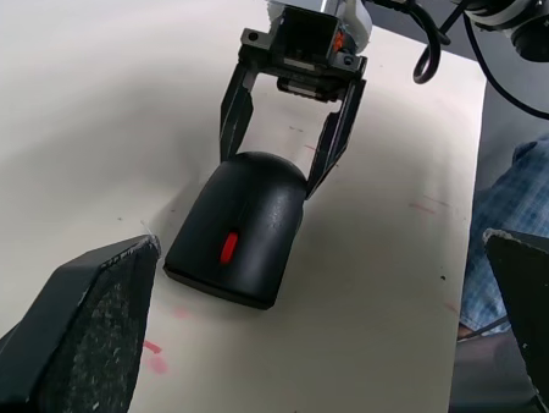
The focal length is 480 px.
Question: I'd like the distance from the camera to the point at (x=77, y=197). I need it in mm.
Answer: 285 mm

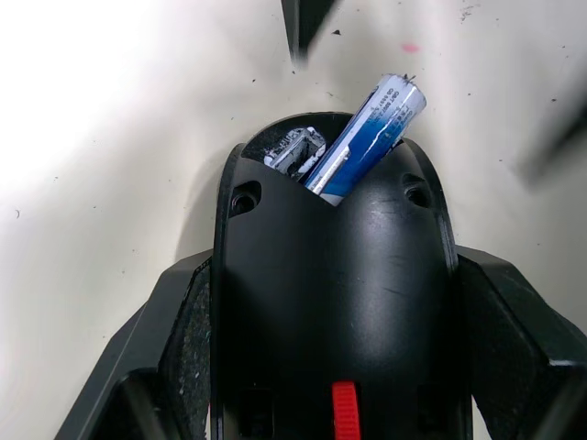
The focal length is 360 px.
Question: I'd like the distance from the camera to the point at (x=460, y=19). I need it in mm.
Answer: 156 mm

